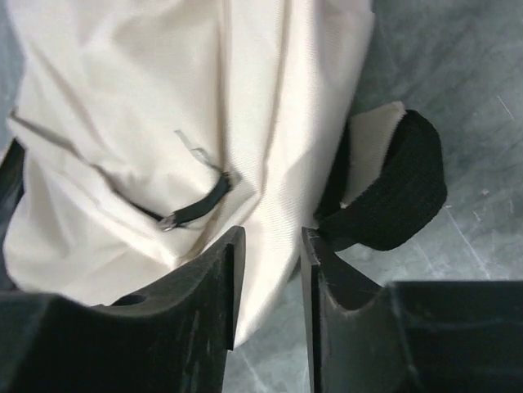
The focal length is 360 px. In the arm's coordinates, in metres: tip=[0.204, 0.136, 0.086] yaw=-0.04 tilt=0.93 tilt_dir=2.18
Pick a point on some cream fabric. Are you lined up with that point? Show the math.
Cream fabric: at (230, 71)
Going straight down, the gripper lands at: (298, 230)
Offset right in the picture ≈ -0.039 m
Offset up in the picture ≈ 0.073 m
Picture right, in the arm's axes = (cos(yaw), sin(yaw)) = (cos(-0.04), sin(-0.04)) = (0.999, -0.040)
Picture up, in the arm's axes = (-sin(yaw), cos(yaw)) = (0.040, 0.999)
Move = offset right × picture right + offset up × picture up = -0.039 × (0.999, -0.040) + 0.073 × (0.040, 0.999) = (-0.036, 0.074) m
New position = tip + move = (0.204, 0.136) + (-0.036, 0.074) = (0.168, 0.210) m
Length of the move = √((-0.036)² + 0.074²) = 0.082 m
Lined up (within 0.02 m)? 0.082 ≥ 0.02, so no
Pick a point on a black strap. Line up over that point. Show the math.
Black strap: at (399, 204)
Going straight down, the gripper lands at: (298, 230)
Offset right in the picture ≈ 0.043 m
Offset up in the picture ≈ 0.016 m
Picture right, in the arm's axes = (cos(yaw), sin(yaw)) = (cos(-0.04), sin(-0.04)) = (0.999, -0.040)
Picture up, in the arm's axes = (-sin(yaw), cos(yaw)) = (0.040, 0.999)
Move = offset right × picture right + offset up × picture up = 0.043 × (0.999, -0.040) + 0.016 × (0.040, 0.999) = (0.044, 0.014) m
New position = tip + move = (0.204, 0.136) + (0.044, 0.014) = (0.248, 0.150) m
Length of the move = √(0.044² + 0.014²) = 0.046 m
Already lined up (within 0.02 m)? 0.046 ≥ 0.02, so no
